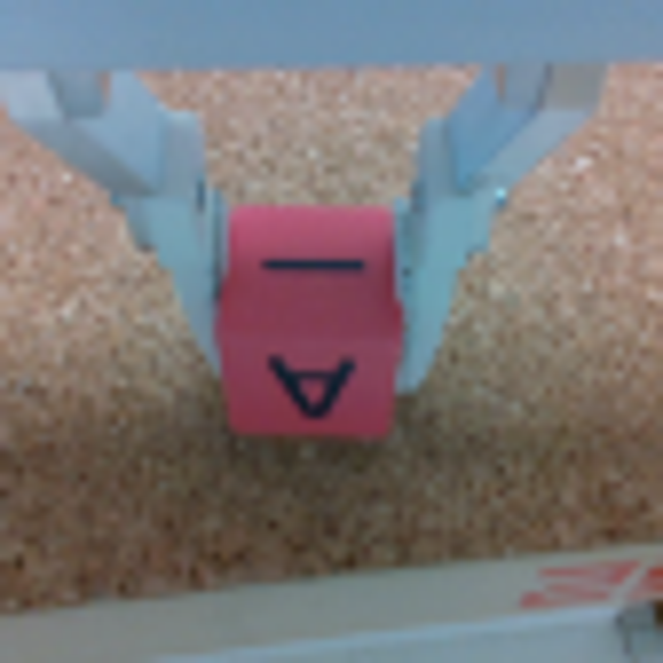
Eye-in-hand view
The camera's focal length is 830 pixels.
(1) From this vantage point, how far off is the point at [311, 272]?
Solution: 17.3 centimetres
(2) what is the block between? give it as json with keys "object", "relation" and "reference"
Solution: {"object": "block", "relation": "between", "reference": "gripper fingers"}
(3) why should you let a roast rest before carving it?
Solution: resting helps the meat hold on to its juices so it stays moist when you slice it.
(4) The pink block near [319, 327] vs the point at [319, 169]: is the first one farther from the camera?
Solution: no
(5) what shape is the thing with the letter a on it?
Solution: it's shaped like a cube.
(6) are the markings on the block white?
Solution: no, they're black
